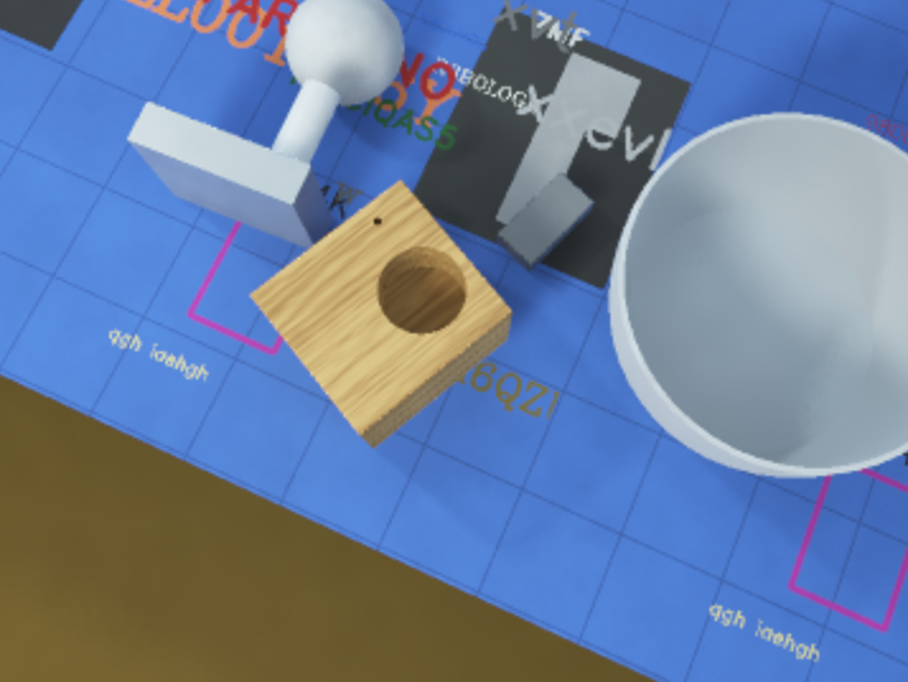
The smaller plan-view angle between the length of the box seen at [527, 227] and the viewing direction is 49 deg.
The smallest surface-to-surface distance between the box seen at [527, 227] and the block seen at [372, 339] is 3.1 centimeters.
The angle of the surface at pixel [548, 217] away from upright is 90 deg.
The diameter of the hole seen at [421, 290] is 4.4 centimeters.
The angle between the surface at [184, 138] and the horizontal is 0 deg.
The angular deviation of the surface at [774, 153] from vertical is 6 deg.
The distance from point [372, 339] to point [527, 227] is 12.3 centimeters.
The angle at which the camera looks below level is 79 deg.
